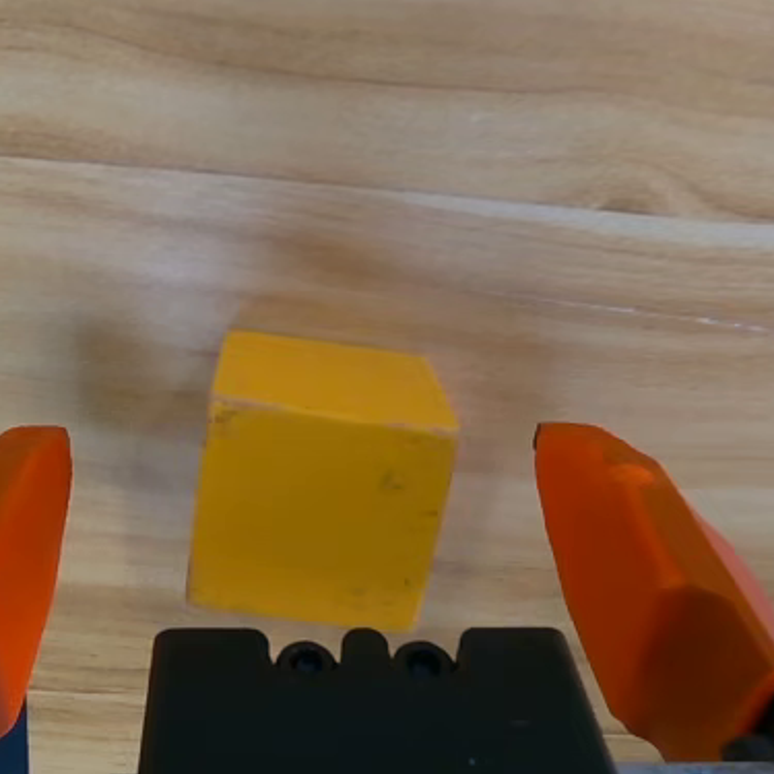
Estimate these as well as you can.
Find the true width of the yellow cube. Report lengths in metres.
around 0.039 m
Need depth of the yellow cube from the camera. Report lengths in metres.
around 0.128 m
